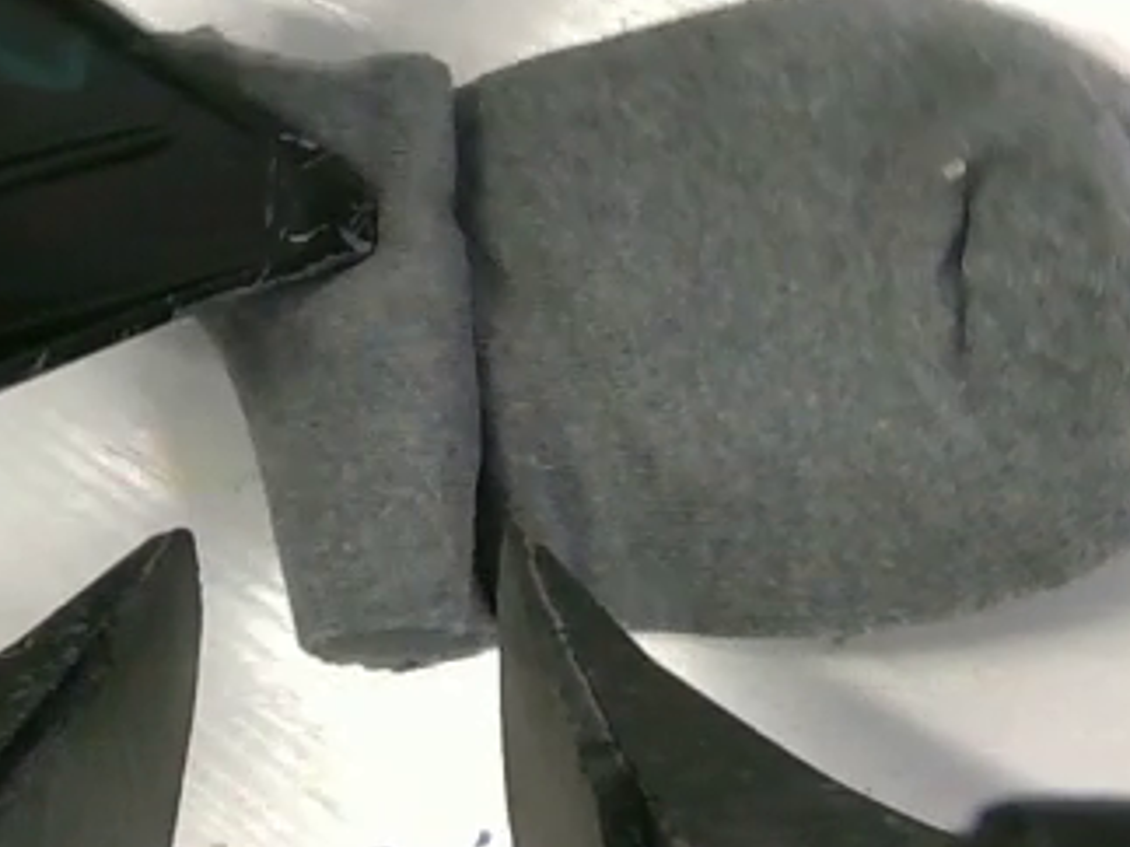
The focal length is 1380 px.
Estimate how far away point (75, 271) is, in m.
0.178
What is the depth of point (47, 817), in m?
0.090
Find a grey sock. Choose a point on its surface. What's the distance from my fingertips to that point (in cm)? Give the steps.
Where the fingertips would meet: at (343, 573), depth ≈ 14.9 cm
Grey sock: at (351, 365), depth ≈ 19.9 cm
Forward = object depth - fingertip depth = 19.9 - 14.9 = 5.0 cm
Right of the fingertips ≈ -0.1 cm
Down from the fingertips ≈ -2.4 cm
Straight-line distance = sqrt(forward^2 + right^2 + down^2) = sqrt(5.0^2 + (-0.1)^2 + (-2.4)^2) = 5.5 cm
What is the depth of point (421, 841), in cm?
21.4
